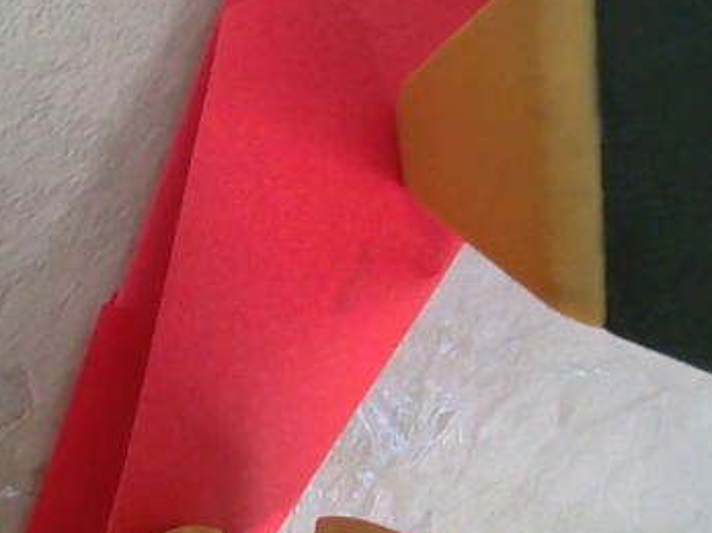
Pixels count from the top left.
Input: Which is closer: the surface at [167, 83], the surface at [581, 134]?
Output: surface at [581, 134]
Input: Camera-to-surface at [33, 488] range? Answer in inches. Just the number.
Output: 3.6
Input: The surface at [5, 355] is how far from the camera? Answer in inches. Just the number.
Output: 3.4
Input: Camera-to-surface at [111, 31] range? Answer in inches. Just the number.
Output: 3.5
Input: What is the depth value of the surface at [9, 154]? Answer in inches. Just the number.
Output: 3.3
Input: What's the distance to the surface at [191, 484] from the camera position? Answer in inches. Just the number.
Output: 4.0
